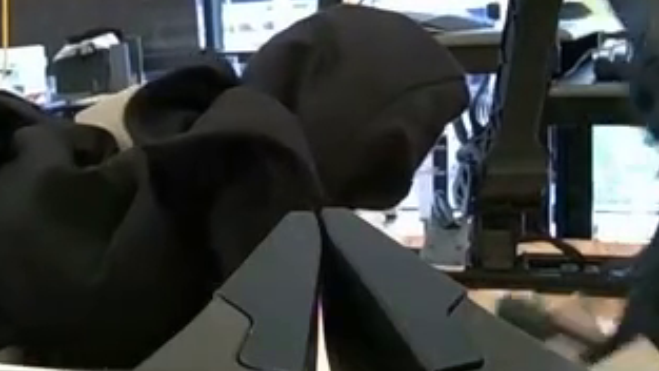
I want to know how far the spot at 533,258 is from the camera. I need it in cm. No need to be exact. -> 78 cm.
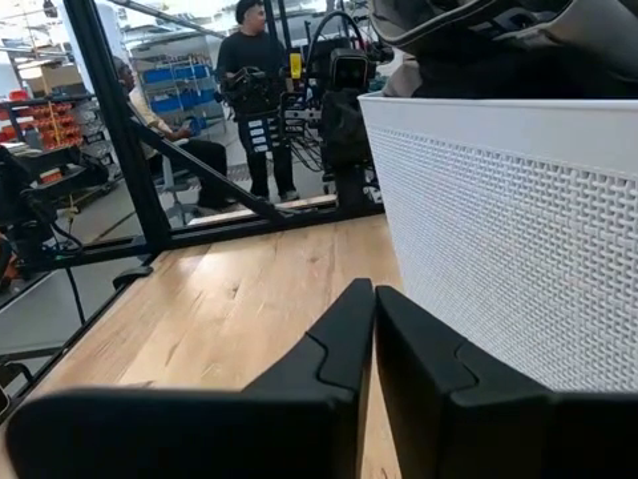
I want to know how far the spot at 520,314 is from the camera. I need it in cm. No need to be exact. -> 22 cm.
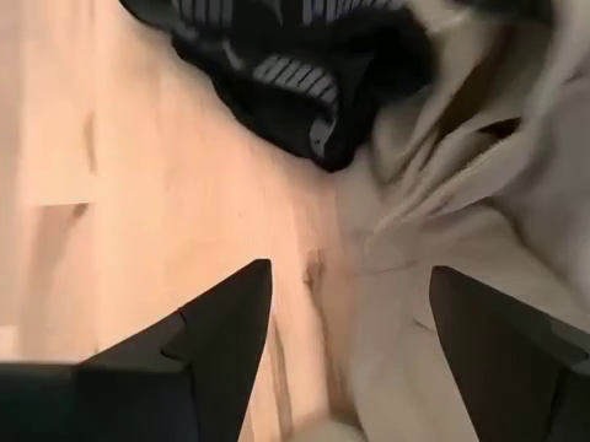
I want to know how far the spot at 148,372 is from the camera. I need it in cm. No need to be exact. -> 4 cm.
